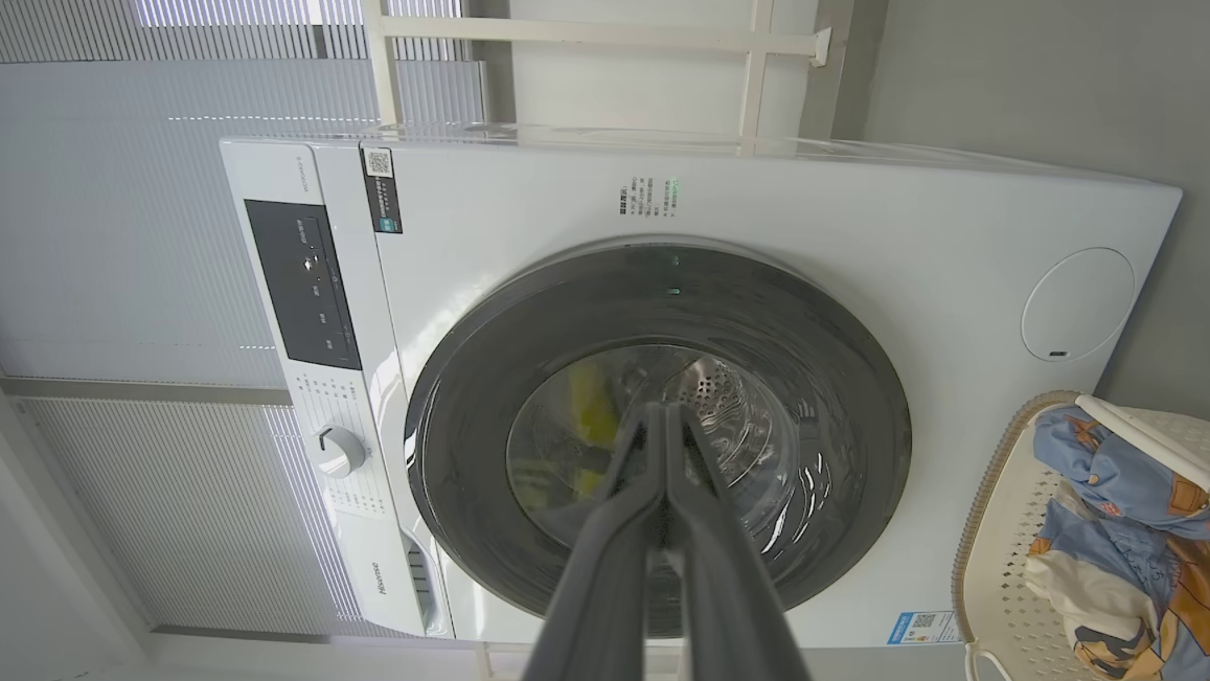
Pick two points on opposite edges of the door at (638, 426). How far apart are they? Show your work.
True span ≈ 42.8 cm
Edge pixels: (405, 433), (909, 420)
Apparent span = √((909 - 405)² + (433 - 420)²) = 504 px
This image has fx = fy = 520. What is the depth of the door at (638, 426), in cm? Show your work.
Distance = focal length × true span / apparent span = 520 × 42.8 / 504 = 44.2 cm
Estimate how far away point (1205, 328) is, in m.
0.396
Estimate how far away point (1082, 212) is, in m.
0.412
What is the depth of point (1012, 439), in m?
0.444
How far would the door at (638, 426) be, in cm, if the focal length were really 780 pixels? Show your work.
Distance = focal length × true span / apparent span = 780 × 42.8 / 504 = 66.2 cm
